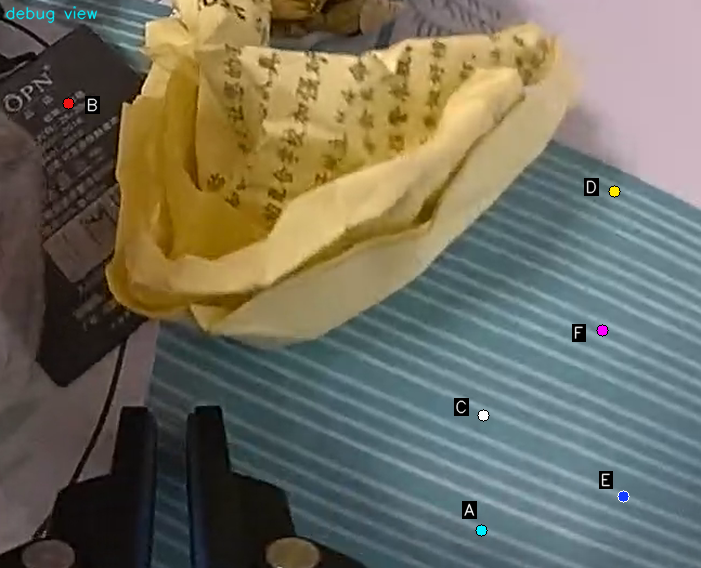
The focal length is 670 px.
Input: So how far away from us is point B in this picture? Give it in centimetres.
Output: 14.5
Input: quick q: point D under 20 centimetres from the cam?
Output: yes
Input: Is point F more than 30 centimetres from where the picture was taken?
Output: no
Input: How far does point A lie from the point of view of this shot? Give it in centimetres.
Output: 13.5
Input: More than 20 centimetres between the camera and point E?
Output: no
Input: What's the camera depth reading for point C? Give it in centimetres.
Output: 14.4
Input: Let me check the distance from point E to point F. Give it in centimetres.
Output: 3.9
